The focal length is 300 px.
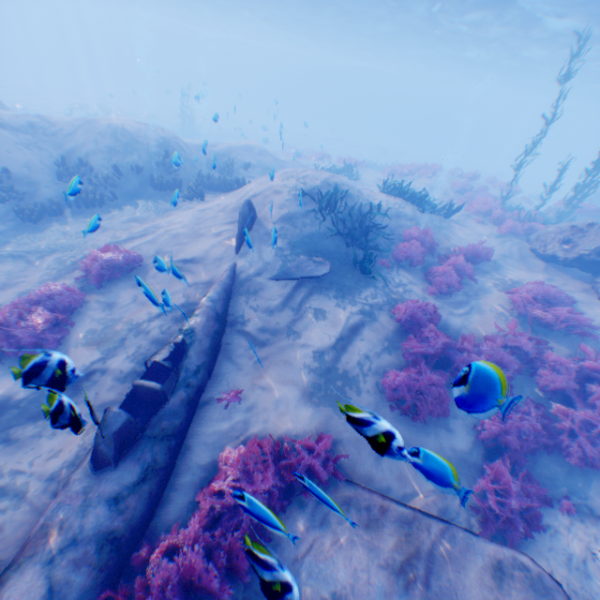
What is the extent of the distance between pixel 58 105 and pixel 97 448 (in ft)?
146

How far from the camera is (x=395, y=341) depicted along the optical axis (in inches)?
303

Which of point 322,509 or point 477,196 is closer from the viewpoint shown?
point 322,509

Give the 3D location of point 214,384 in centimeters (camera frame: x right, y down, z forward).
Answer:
(-181, 179, 632)

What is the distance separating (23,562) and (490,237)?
16218mm

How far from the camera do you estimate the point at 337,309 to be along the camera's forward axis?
789 cm

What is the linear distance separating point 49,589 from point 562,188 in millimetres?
66674

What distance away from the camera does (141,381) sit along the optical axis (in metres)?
5.36

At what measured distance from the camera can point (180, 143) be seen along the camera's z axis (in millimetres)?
14859

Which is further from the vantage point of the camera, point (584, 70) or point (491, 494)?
point (584, 70)

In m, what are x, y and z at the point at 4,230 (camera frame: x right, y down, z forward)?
(-10.08, -2.38, 10.22)

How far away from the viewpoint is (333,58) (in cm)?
6544

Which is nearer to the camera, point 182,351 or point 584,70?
point 182,351

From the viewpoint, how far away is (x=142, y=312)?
745cm

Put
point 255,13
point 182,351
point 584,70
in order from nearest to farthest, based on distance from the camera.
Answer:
point 182,351, point 584,70, point 255,13

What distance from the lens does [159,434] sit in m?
5.01

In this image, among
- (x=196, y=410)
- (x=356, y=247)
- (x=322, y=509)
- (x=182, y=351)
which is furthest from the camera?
(x=356, y=247)

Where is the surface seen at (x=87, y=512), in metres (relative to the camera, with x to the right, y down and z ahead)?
(-2.86, 2.86, 4.04)

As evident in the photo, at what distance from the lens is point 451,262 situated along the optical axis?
34.0 ft

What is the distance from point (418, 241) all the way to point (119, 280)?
31.8ft

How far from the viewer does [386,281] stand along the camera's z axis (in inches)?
352

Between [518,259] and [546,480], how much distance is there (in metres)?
8.54

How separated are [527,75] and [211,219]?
179 feet
